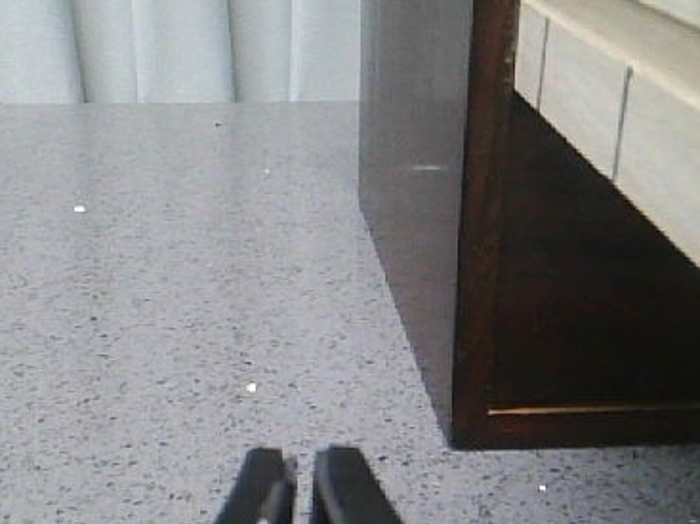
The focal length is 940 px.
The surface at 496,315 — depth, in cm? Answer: approx. 28.6 cm
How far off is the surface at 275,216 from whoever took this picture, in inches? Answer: approx. 20.0 in
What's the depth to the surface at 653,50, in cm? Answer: approx. 17.4 cm
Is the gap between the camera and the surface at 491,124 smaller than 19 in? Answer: yes
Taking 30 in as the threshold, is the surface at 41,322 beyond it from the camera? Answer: no
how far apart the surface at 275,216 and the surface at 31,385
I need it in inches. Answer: approx. 7.9 in
